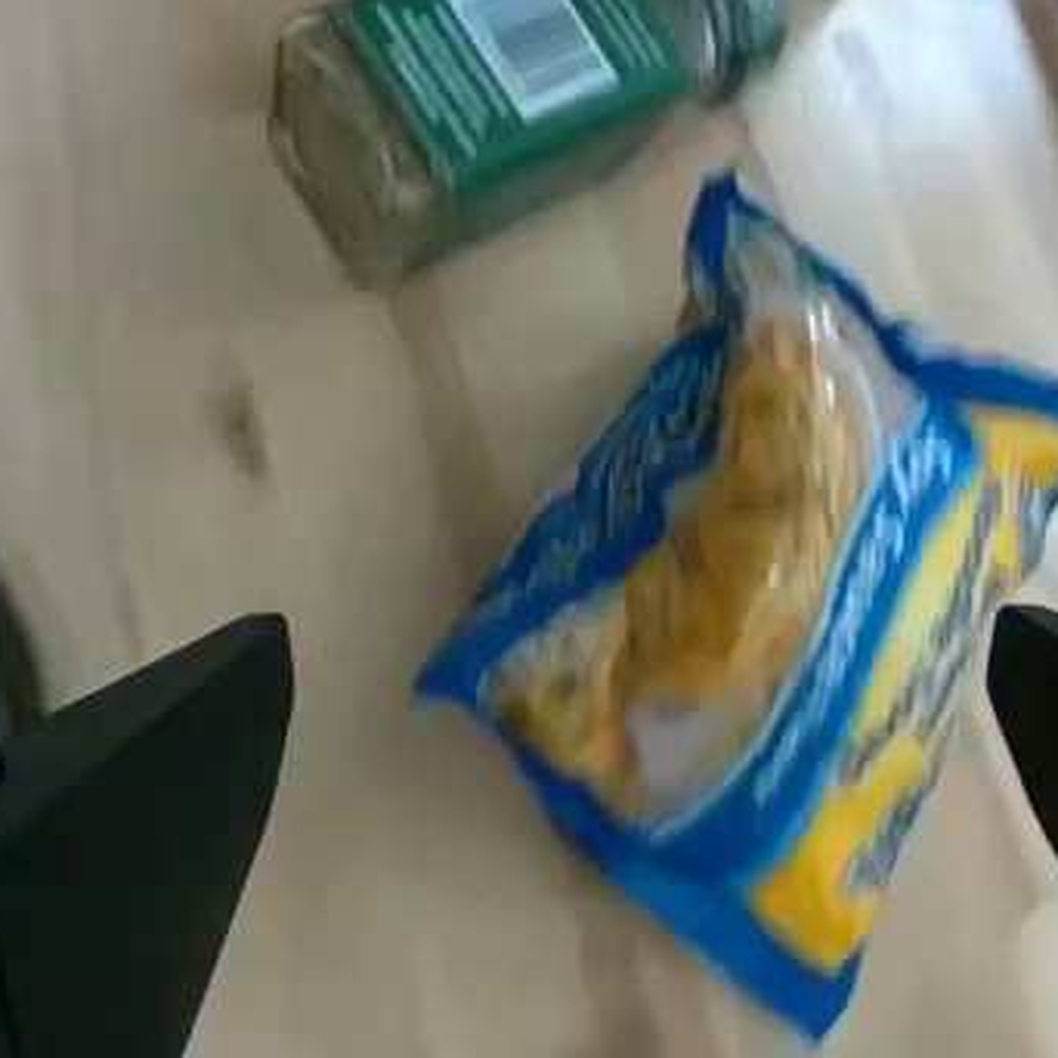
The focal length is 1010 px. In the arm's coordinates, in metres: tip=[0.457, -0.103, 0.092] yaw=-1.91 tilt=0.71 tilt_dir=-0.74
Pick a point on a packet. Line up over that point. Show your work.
Packet: pixel (709, 645)
Going straight down, the gripper lands at: (510, 708)
Offset right in the picture ≈ 0.031 m
Offset up in the picture ≈ 0.010 m
Picture right, in the arm's axes = (cos(yaw), sin(yaw)) = (cos(-1.91), sin(-1.91)) = (-0.333, -0.943)
Picture up, in the arm's axes = (-sin(yaw), cos(yaw)) = (0.943, -0.333)
Move = offset right * picture right + offset up * picture up = 0.031 * (-0.333, -0.943) + 0.010 * (0.943, -0.333) = (-0.001, -0.033) m
New position = tip + move = (0.457, -0.103) + (-0.001, -0.033) = (0.456, -0.136) m
Distance to move = sqrt((-0.001)^2 + (-0.033)^2) = 0.033 m
Lined up to begin with (within 0.02 m)? 0.033 >= 0.02, so no
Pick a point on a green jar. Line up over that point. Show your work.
Green jar: pixel (484, 81)
Going straight down, the gripper lands at: (510, 708)
Offset right in the picture ≈ -0.011 m
Offset up in the picture ≈ 0.110 m
Picture right, in the arm's axes = (cos(yaw), sin(yaw)) = (cos(-1.91), sin(-1.91)) = (-0.333, -0.943)
Picture up, in the arm's axes = (-sin(yaw), cos(yaw)) = (0.943, -0.333)
Move = offset right * picture right + offset up * picture up = -0.011 * (-0.333, -0.943) + 0.110 * (0.943, -0.333) = (0.107, -0.026) m
New position = tip + move = (0.457, -0.103) + (0.107, -0.026) = (0.564, -0.129) m
Distance to move = sqrt(0.107^2 + (-0.026)^2) = 0.110 m
Lined up to begin with (within 0.02 m)? 0.110 >= 0.02, so no
